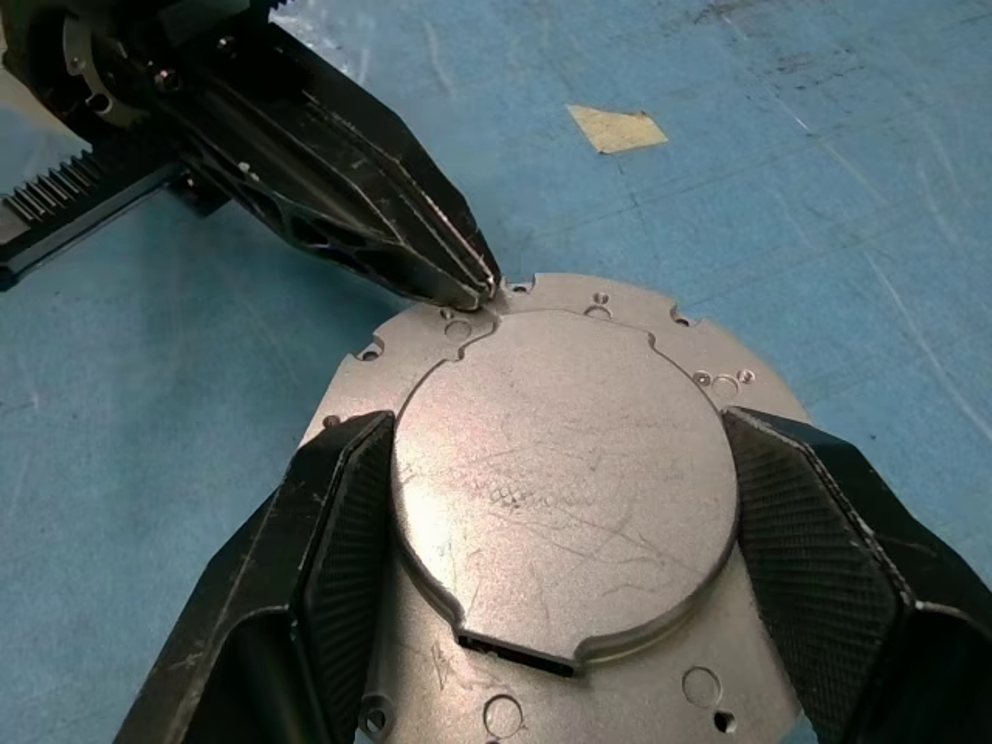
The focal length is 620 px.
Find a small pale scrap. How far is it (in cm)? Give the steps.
Pixel: (614, 132)
Edges: (579, 128), (666, 137)
Size in the image = sqrt((666 - 579)^2 + (137 - 128)^2) = 87 px
Actual size ≈ 2.9 cm
Distance from the camera = focal length * actual size / size in the image = 620 * 2.9 / 87 = 20.7 cm
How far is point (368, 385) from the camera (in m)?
0.109
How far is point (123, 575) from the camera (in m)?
0.132
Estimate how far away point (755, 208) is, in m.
0.184
